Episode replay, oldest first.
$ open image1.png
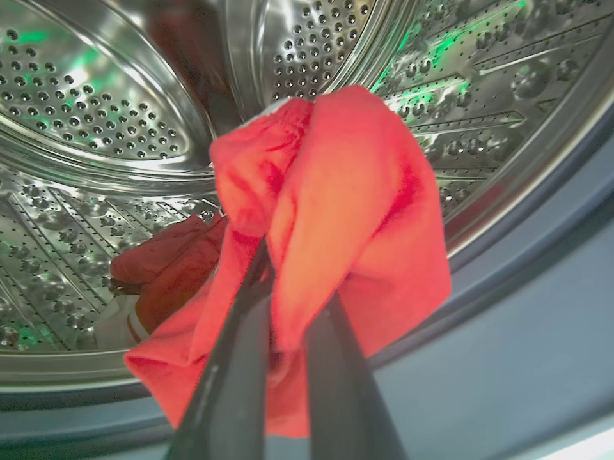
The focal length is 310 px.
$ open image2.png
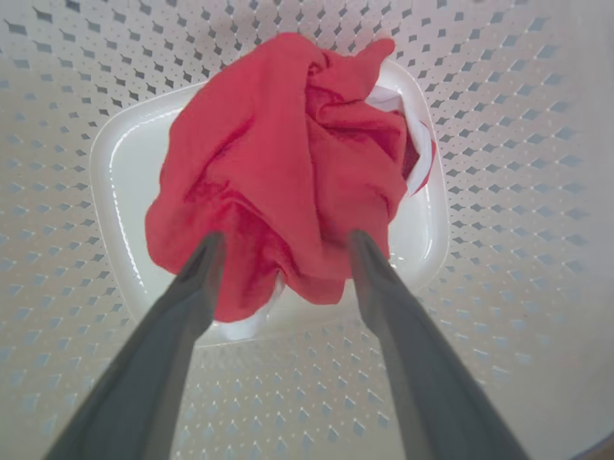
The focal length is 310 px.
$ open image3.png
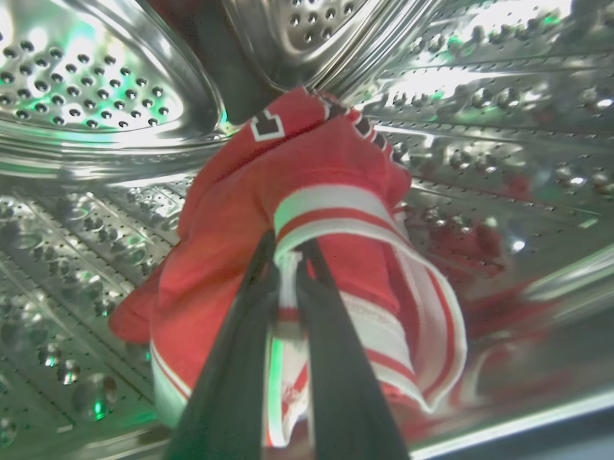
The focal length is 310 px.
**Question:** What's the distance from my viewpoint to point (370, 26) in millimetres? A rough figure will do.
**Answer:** 293

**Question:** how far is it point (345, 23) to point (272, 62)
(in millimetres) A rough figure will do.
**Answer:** 77

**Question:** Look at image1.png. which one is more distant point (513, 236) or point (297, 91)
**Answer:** point (297, 91)

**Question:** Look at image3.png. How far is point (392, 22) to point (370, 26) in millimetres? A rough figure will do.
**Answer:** 20

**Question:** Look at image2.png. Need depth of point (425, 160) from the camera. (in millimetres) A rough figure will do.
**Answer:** 252

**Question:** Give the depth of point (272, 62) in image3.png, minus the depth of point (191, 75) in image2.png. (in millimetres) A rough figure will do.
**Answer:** 100

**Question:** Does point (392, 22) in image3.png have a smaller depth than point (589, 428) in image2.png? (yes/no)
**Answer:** no

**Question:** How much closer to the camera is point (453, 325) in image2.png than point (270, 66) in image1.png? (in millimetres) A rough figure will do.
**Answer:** 157

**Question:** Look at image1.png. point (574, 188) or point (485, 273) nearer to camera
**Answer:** point (574, 188)

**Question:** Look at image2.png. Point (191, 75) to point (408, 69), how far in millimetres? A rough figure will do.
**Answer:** 151

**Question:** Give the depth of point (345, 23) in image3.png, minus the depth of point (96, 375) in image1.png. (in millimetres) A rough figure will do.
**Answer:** 134

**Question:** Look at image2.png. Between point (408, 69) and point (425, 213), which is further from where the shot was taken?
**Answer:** point (425, 213)

